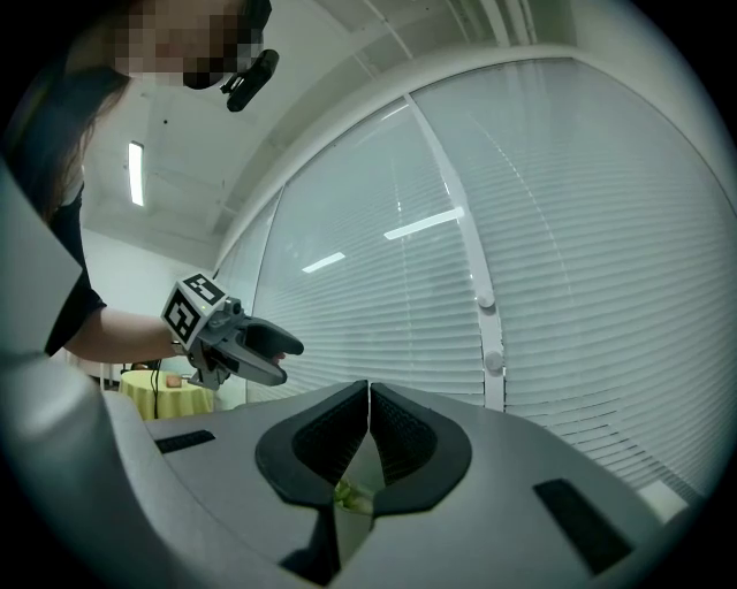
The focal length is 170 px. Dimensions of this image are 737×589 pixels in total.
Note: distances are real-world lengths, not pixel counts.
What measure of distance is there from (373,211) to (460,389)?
0.543m

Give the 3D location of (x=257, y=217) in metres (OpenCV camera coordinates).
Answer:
(-1.127, -0.756, 1.492)

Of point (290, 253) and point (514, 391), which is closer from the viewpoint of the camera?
point (514, 391)

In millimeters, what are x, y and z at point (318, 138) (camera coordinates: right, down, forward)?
(-430, -1299, 1145)

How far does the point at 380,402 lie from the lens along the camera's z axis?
86mm

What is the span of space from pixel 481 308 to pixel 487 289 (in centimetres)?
4.0

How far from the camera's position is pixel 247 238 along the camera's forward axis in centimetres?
151.9

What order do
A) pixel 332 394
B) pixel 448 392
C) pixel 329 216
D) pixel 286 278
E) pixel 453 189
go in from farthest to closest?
1. pixel 286 278
2. pixel 329 216
3. pixel 453 189
4. pixel 448 392
5. pixel 332 394

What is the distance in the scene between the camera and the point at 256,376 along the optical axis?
178 millimetres

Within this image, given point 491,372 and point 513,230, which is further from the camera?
point 513,230

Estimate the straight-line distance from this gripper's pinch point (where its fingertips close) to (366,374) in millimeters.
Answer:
333

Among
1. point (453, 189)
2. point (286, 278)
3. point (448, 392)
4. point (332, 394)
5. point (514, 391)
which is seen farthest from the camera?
point (286, 278)

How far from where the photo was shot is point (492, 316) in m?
0.284

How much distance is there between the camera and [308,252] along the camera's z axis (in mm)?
695

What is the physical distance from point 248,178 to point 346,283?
120.90 inches

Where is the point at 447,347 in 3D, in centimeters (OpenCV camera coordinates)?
(15.5, 11.0, 32.2)

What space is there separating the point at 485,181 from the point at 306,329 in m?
0.693

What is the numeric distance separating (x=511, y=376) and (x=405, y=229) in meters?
0.412

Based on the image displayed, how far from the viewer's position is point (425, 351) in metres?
0.344

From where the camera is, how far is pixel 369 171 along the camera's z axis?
61.9 centimetres

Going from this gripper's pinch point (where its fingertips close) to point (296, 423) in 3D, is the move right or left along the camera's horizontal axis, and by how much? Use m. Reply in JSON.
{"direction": "left", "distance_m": 0.022}

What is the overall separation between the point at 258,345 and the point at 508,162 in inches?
27.98

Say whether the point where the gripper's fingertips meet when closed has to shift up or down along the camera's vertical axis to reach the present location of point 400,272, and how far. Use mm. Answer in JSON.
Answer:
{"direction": "up", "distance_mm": 106}

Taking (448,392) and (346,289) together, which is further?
(346,289)

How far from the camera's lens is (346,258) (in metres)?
0.552

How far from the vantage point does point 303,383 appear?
51.9cm

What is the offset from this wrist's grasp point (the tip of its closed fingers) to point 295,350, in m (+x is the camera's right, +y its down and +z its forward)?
(-0.120, 0.045, 0.170)
